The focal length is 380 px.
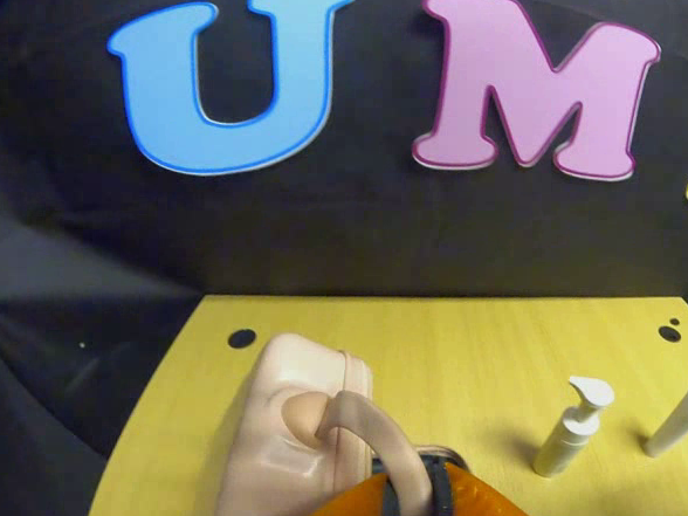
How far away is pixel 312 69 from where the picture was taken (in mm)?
431

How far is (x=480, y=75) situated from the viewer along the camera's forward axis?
0.422m

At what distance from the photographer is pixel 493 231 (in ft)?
1.870

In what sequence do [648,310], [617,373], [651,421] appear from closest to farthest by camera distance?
[651,421]
[617,373]
[648,310]

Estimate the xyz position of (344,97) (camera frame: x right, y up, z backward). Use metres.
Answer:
(-0.010, 0.238, -0.457)

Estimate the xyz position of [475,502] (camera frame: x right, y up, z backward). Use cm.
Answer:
(3.6, -8.3, -8.6)

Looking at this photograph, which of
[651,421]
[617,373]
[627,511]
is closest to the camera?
[627,511]

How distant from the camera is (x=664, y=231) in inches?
19.90

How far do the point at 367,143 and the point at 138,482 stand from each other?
0.621m

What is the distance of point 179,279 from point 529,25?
29.27 inches

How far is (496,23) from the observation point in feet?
1.226

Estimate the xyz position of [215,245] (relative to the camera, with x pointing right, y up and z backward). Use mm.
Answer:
(-223, 30, -631)

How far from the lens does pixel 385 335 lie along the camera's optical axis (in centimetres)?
63.2

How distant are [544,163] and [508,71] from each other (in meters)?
0.167

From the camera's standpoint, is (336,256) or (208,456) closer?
(208,456)

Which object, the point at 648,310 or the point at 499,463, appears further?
the point at 648,310

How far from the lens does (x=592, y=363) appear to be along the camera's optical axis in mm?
510

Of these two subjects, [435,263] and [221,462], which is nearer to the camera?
[221,462]

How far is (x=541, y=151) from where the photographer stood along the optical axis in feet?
1.554

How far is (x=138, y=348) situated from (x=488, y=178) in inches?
31.29

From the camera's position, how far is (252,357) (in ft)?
1.992

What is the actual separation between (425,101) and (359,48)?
0.120 metres

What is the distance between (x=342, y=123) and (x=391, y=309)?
391mm
